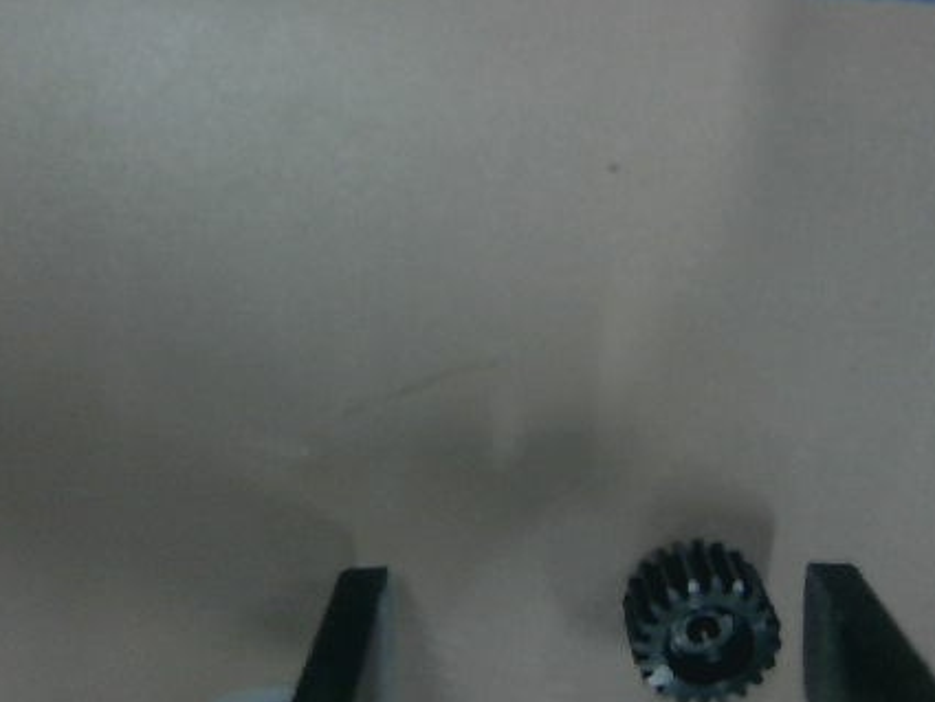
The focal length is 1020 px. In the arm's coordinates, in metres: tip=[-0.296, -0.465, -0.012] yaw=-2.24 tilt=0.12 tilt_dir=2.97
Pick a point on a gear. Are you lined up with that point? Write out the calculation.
Gear: pixel (702, 619)
Where the gripper would land: (595, 614)
Gap right in the image ≈ 0.014 m
Gap up in the image ≈ 0.005 m
Image right, in the arm's axes = (cos(yaw), sin(yaw)) = (cos(-2.24), sin(-2.24)) = (-0.620, -0.784)
Image up, in the arm's axes = (-sin(yaw), cos(yaw)) = (0.784, -0.620)
Move = gap right * image right + gap up * image up = 0.014 * (-0.620, -0.784) + 0.005 * (0.784, -0.620) = (-0.005, -0.014) m
New position = tip + move = (-0.296, -0.465) + (-0.005, -0.014) = (-0.301, -0.479) m
Distance to move = sqrt((-0.005)^2 + (-0.014)^2) = 0.015 m
Lined up (within 0.02 m)? 0.015 < 0.02, so yes
